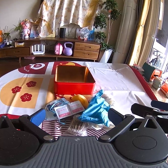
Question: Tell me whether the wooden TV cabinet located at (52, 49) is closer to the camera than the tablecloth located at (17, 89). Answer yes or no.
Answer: no

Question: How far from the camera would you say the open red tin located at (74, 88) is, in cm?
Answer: 41.2 cm

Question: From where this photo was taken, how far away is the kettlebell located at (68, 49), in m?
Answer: 1.712 m

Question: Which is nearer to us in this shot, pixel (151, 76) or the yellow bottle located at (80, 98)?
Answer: the yellow bottle located at (80, 98)

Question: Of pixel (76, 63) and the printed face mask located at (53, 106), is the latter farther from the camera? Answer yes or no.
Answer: no

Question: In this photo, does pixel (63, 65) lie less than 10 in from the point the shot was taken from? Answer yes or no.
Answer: no

